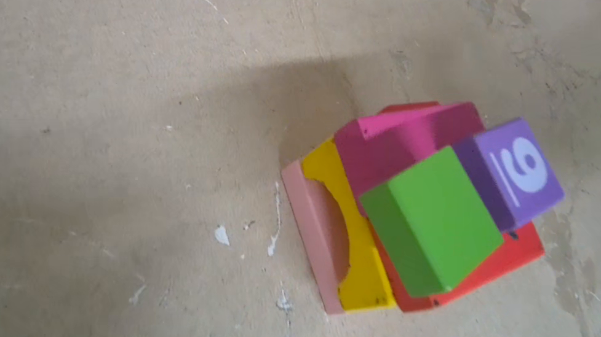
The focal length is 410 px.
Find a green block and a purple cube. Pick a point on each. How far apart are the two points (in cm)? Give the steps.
Green block: at (432, 220), depth ≈ 11.3 cm
Purple cube: at (509, 172), depth ≈ 13.1 cm
Offset in the image plane ≈ 3.4 cm
Depth offset = 13.1 − 11.3 = 1.8 cm
Distance = √(offset in the image plane² + depth offset²) = √(3.4² + 1.8²) = 3.8 cm
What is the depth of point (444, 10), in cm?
28.6
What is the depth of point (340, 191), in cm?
15.0
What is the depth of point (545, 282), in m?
0.231
